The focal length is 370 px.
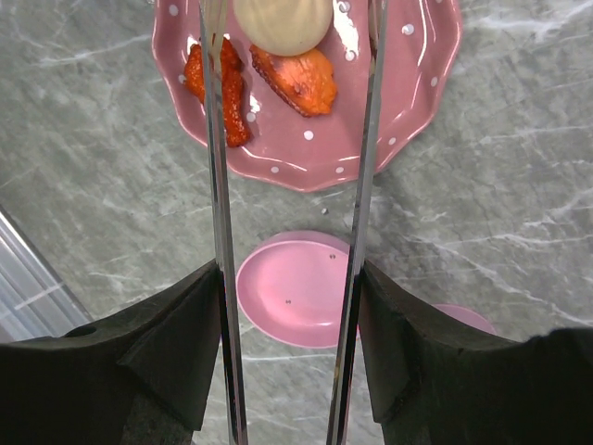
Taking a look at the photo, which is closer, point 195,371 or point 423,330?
point 423,330

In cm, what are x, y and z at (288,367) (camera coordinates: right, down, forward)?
(-1.4, 14.0, 34.7)

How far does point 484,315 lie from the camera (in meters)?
0.305

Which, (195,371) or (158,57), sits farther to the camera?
(158,57)

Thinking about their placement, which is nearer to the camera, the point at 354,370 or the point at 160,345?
the point at 160,345

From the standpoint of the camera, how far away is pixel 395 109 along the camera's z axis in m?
0.249

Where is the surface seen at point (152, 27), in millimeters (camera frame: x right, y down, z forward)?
(-108, -139, 259)

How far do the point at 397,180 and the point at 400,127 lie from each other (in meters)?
0.043

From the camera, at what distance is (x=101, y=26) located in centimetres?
26.3

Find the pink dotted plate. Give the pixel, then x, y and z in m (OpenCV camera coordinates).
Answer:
(408, 83), at (0.070, -0.091, 0.243)

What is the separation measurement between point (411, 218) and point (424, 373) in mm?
232

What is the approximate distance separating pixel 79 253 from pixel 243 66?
228 millimetres

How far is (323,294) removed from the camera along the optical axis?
1.012 feet

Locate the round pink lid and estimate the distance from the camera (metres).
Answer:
[296, 297], 0.314 metres

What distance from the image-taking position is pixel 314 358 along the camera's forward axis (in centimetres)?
34.0

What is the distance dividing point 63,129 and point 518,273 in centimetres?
38.5

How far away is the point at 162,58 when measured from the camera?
0.245 meters

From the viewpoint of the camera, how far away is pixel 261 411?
37.0cm

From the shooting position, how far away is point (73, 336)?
73mm
